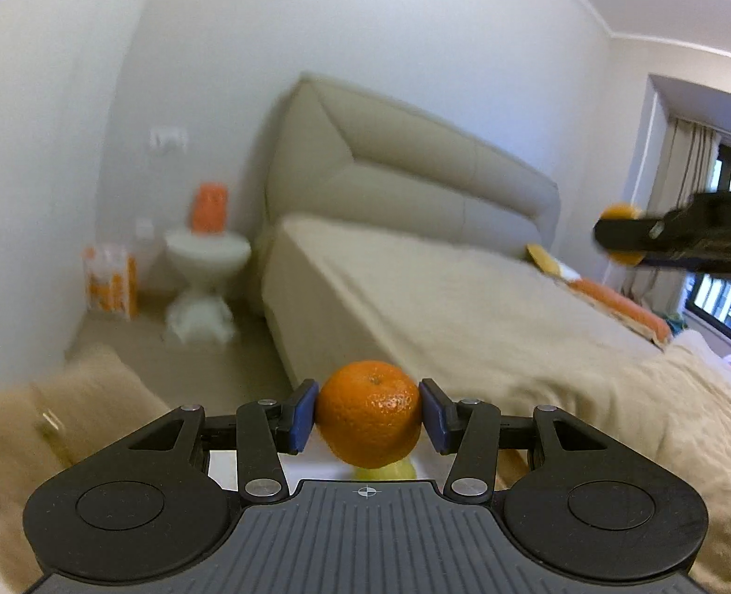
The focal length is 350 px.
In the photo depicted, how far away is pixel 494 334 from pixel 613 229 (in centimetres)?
59.3

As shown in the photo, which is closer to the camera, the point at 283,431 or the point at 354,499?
the point at 354,499

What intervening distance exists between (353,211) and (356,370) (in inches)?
50.73

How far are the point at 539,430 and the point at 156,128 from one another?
150.9cm

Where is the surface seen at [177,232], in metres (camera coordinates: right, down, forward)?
(-0.753, -0.263, 1.244)

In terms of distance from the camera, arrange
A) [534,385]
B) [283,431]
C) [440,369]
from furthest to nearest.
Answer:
[440,369] > [534,385] > [283,431]

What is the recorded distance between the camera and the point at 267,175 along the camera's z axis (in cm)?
125.8

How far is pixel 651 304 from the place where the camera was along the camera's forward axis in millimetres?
2105

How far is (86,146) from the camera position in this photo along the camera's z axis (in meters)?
0.83

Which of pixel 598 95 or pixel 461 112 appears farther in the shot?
pixel 598 95

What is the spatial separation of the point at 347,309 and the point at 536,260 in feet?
5.12

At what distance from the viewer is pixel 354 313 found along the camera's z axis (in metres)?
0.72

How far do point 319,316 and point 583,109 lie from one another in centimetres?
238.4

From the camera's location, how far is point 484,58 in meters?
1.46

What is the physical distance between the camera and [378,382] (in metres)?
0.13

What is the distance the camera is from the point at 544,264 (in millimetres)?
1847

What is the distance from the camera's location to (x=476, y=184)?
1628 mm

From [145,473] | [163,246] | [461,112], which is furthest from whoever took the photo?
[461,112]

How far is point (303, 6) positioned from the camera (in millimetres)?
1065

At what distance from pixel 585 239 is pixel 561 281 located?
0.79m

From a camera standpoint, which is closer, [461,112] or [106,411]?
[106,411]

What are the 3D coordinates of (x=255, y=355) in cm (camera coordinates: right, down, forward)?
(-42.9, 22.8, 130.4)

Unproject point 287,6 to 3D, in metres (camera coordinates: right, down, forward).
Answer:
(-0.321, -1.201, 1.042)
